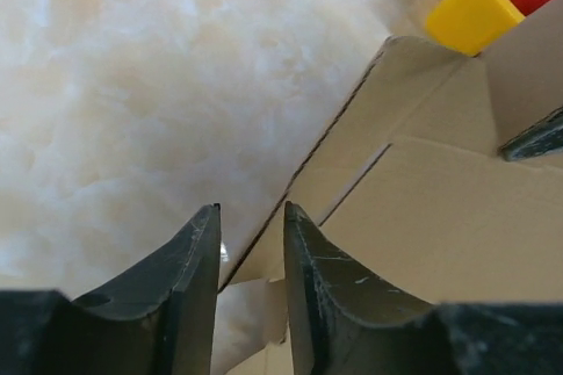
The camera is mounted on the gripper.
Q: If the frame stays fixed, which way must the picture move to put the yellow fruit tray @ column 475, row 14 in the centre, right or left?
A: left
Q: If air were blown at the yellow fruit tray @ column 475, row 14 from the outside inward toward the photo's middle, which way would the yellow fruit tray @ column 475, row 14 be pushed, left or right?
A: left
